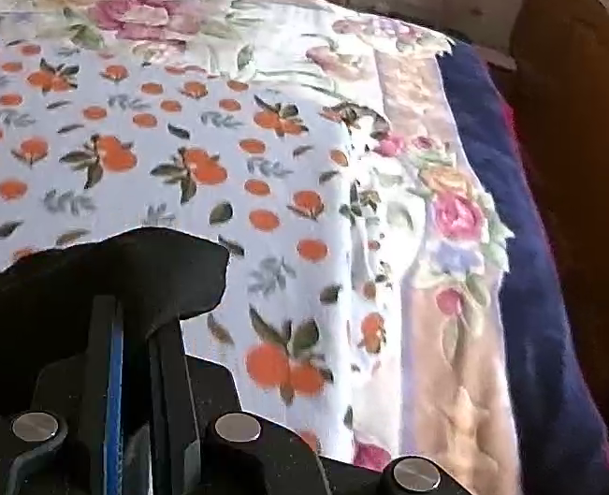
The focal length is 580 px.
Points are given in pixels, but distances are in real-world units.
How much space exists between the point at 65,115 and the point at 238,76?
689mm

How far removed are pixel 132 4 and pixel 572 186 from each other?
50.81 inches

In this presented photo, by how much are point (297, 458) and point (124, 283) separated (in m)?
0.06

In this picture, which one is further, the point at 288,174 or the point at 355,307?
the point at 288,174

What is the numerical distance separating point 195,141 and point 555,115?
1644 millimetres

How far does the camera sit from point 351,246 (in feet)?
1.08

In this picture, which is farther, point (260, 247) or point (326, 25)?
point (326, 25)

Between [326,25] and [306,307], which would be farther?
[326,25]

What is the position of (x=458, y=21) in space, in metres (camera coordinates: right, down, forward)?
(0.628, -0.815, 2.050)

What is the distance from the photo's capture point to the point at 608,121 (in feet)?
4.70

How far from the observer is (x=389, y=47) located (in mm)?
1272

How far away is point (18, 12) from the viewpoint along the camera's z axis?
3.289 feet

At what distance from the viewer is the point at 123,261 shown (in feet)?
0.41

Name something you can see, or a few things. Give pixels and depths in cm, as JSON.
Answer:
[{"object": "orange-print sheet", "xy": [44, 129], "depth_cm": 33.0}, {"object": "floral quilt", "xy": [137, 7], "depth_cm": 114.6}]

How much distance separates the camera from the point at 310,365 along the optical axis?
0.852 ft

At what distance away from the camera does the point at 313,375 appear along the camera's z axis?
0.26 meters

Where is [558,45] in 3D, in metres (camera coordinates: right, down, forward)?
(0.876, -0.606, 1.713)

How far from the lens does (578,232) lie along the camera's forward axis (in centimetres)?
150.9
